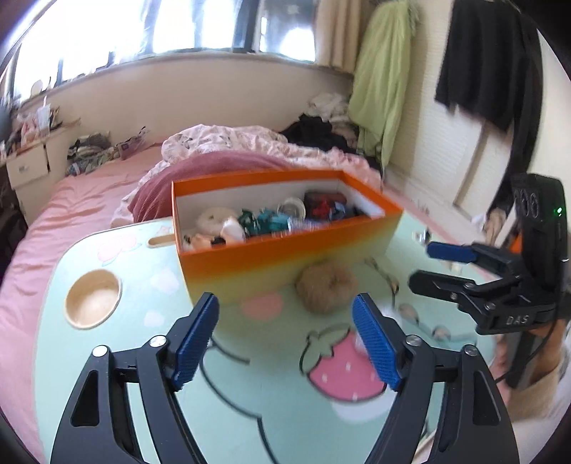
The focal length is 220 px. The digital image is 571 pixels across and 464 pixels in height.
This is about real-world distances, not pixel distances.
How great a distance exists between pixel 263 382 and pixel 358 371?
0.242 ft

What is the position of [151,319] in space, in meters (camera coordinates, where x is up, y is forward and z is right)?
(-0.069, 0.155, -0.114)

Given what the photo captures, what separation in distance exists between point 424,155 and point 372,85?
18.85 inches

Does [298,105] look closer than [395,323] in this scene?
No

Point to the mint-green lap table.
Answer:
(65,354)

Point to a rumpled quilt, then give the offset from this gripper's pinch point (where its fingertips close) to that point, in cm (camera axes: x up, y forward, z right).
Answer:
[232, 142], offset (35.1, 52.6, -16.9)

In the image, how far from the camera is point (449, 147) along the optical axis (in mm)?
760

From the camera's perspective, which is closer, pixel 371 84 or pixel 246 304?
pixel 246 304

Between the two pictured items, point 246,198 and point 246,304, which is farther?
point 246,198

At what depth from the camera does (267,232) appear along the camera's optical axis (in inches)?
9.10

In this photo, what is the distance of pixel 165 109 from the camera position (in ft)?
3.270

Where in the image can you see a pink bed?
(54,221)

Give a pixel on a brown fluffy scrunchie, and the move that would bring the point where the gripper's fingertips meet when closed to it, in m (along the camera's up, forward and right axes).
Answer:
(327,287), offset (-0.005, 0.048, 0.036)

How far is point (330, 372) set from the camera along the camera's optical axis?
0.465 feet

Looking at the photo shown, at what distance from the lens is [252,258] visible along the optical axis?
159 mm

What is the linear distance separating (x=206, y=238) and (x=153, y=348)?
146 mm

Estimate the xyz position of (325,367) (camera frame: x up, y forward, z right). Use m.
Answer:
(-0.097, 0.145, 0.032)

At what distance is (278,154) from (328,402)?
26.88 inches

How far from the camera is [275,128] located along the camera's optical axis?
132.1 centimetres

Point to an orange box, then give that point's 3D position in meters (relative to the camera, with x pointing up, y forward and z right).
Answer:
(286, 250), at (-0.008, 0.170, 0.001)

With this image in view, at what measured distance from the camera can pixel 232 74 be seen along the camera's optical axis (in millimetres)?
1012

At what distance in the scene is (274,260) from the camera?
0.171 metres
